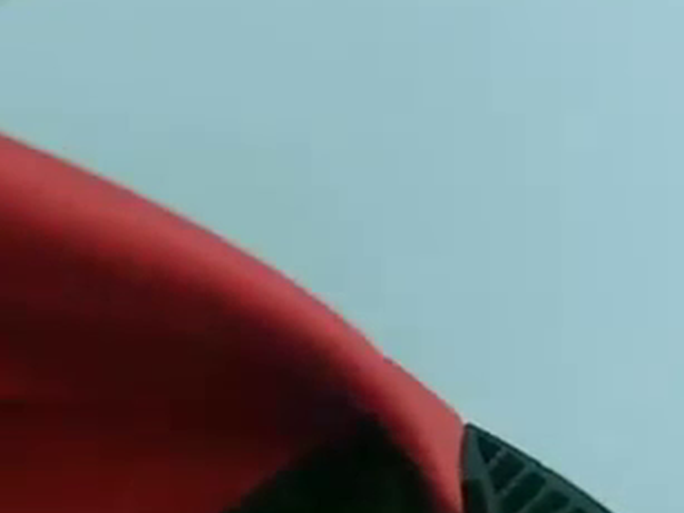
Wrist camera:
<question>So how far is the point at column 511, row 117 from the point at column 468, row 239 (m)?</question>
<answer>0.054 m</answer>
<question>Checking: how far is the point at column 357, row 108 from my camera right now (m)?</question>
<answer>0.413 m</answer>
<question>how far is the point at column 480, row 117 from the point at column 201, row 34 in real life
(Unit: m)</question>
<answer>0.116 m</answer>
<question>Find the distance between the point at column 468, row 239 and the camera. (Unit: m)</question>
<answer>0.408 m</answer>
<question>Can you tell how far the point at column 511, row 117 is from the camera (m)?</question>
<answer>0.409 m</answer>
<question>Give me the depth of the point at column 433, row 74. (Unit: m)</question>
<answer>0.411 m</answer>
